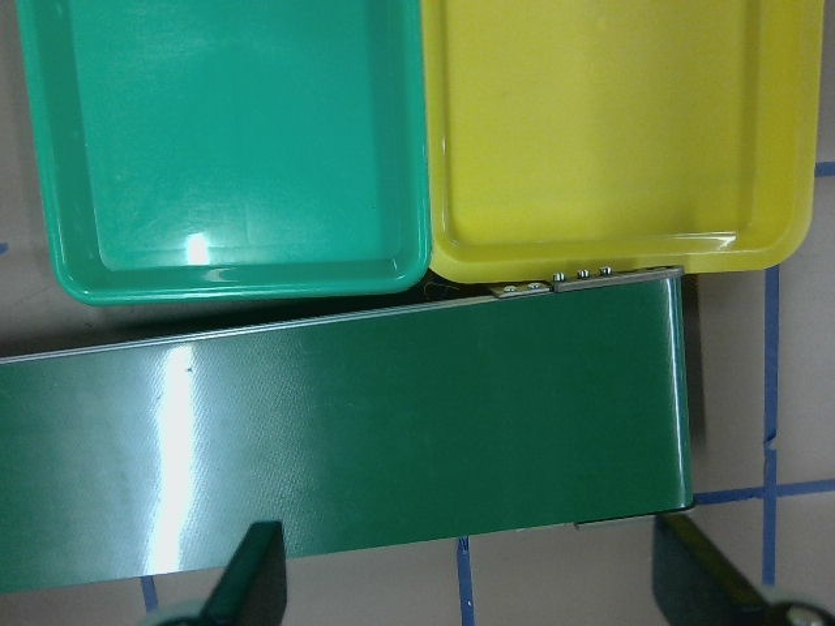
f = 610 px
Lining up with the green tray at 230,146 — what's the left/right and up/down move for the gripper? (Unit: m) Left: 0.141 m, up: 0.142 m
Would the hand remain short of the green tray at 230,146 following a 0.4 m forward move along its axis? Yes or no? No
